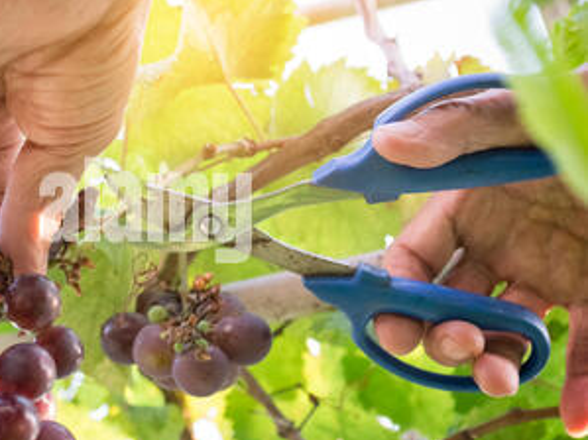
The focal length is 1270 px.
For real, which is bigger: the pruning scissors or the metal scissor blade at (227, 213)? Comparing the pruning scissors with the metal scissor blade at (227, 213) by longest dimension, the larger is the pruning scissors.
Okay, and how long is the blue scissor handle at (429, 309)? Tip to tip, the blue scissor handle at (429, 309) measures about 10.6 cm.
Tell me the width of the blue scissor handle at (429, 309) in the real world. Width-wise, the blue scissor handle at (429, 309) comes in at 4.1 cm.
gripper aperture needed for the metal scissor blade at (227, 213)? Edge to edge, the metal scissor blade at (227, 213) spans 1.5 cm.
Tell me the distance from the viewpoint to the blue scissor handle at (429, 309). Looking through the camera, the blue scissor handle at (429, 309) is about 53.6 cm away.
